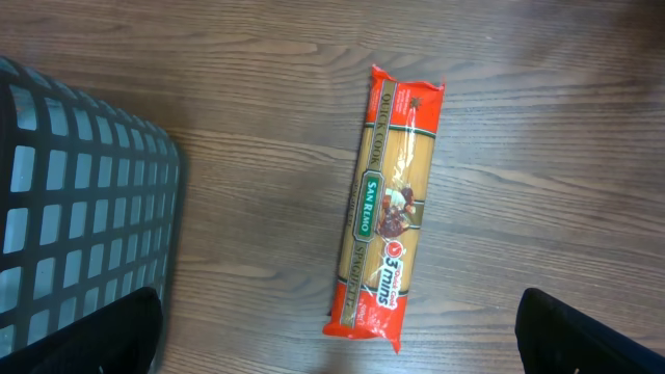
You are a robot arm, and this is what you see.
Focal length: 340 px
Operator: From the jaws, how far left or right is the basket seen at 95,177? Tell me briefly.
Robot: Around 18.1 cm to the left.
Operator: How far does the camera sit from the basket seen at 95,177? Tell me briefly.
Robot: It's about 25.3 cm away.
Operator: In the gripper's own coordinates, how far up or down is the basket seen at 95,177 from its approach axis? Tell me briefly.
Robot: It's 3.2 cm down in the gripper's frame.
